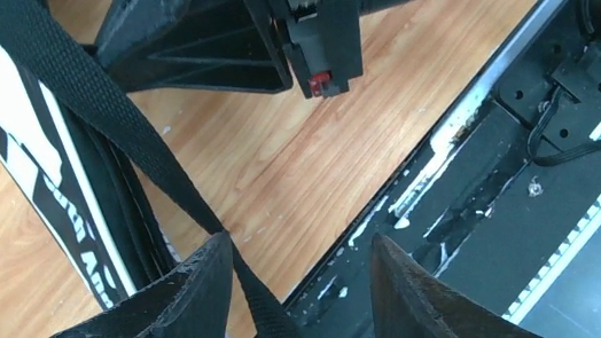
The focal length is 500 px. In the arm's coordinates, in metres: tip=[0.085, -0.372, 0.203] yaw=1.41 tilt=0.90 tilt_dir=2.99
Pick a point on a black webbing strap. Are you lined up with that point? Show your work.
Black webbing strap: at (12, 16)
Going straight down, the gripper lands at: (303, 216)
Offset right in the picture ~ -0.098 m
Offset up in the picture ~ 0.074 m
Picture right, in the arm's axes = (cos(yaw), sin(yaw)) = (cos(1.41), sin(1.41)) = (0.160, 0.987)
Picture up, in the arm's axes = (-sin(yaw), cos(yaw)) = (-0.987, 0.160)
Move = offset right * picture right + offset up * picture up = -0.098 * (0.160, 0.987) + 0.074 * (-0.987, 0.160) = (-0.089, -0.085) m
Target = tip + move = (0.085, -0.372) + (-0.089, -0.085) = (-0.004, -0.457) m
Length of the move = sqrt((-0.089)**2 + (-0.085)**2) = 0.123 m
Lined up (within 0.02 m)? 0.123 >= 0.02, so no
